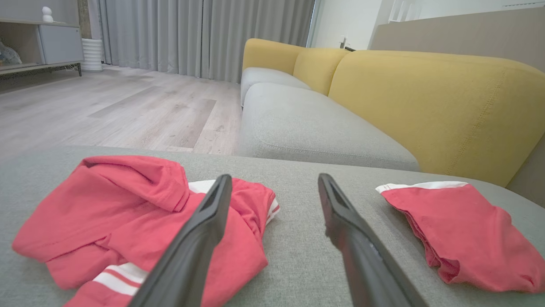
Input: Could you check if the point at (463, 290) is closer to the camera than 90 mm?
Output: Nope
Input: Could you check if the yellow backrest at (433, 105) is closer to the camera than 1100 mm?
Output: Yep
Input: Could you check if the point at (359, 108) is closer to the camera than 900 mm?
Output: Nope
